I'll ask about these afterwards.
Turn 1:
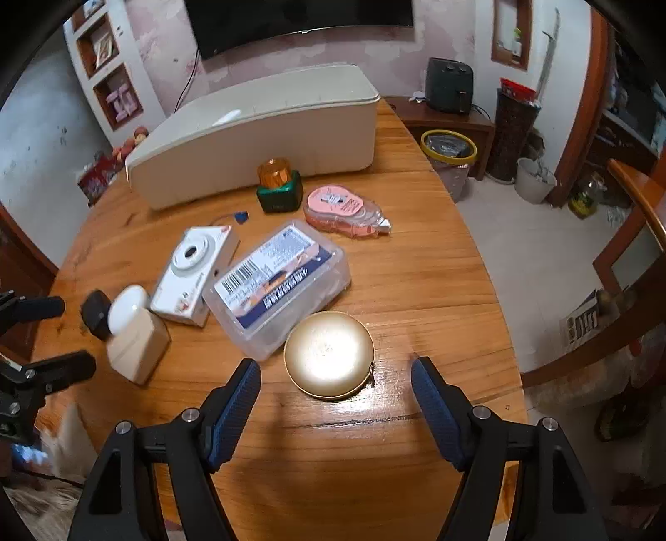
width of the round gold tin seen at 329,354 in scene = 4.8 cm
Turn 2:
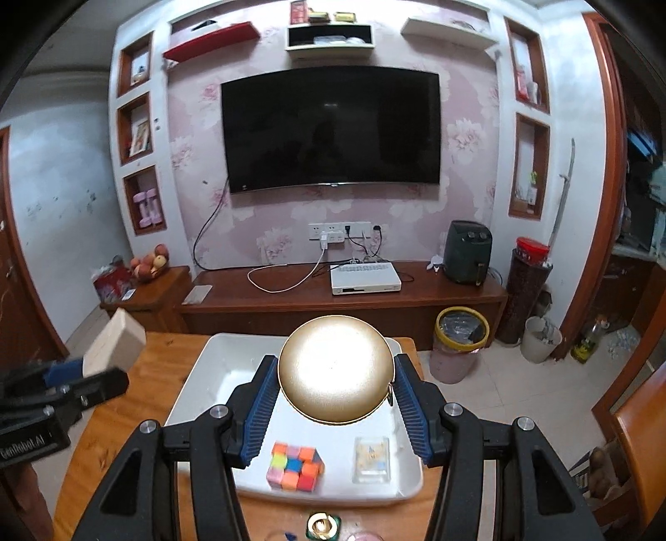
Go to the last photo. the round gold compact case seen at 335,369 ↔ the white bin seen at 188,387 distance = 30.1 cm
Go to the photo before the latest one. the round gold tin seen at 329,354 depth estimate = 12.8 cm
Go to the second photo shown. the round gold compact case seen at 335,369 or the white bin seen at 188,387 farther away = the white bin
